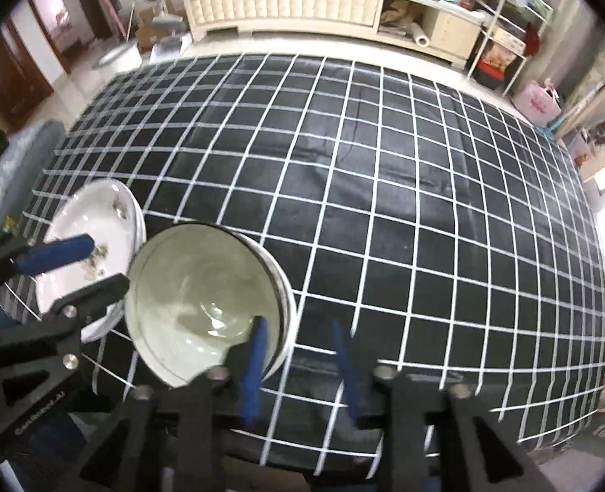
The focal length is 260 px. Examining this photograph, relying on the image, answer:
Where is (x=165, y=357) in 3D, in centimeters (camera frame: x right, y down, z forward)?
(-9.6, 7.7, 15.0)

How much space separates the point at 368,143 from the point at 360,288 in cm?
18.0

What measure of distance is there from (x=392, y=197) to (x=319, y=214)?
0.275 ft

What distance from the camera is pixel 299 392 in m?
0.198

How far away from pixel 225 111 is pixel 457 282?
1.187 feet

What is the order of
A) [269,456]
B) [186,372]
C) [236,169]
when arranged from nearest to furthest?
[186,372]
[269,456]
[236,169]

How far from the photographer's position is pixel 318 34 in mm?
1164

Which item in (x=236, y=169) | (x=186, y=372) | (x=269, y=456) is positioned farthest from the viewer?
(x=236, y=169)

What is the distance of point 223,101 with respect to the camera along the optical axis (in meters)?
0.326

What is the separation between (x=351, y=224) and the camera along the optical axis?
0.255 m

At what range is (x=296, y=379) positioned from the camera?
20.3 centimetres

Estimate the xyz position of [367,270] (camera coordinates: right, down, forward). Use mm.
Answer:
(62, 23, 239)

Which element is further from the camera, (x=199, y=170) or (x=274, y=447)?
(x=199, y=170)

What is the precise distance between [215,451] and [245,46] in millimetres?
1631

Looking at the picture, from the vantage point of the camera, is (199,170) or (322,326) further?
(199,170)

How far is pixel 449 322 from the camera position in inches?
8.63

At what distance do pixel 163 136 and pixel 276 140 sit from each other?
16.8cm

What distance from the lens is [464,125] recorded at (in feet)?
1.048

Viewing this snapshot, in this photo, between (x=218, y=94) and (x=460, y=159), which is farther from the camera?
(x=218, y=94)

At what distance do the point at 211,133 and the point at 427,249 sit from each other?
0.970 feet

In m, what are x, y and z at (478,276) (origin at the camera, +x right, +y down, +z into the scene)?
(0.195, 0.031, 0.235)

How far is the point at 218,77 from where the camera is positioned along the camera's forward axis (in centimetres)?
35.0

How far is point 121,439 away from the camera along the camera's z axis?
0.147ft
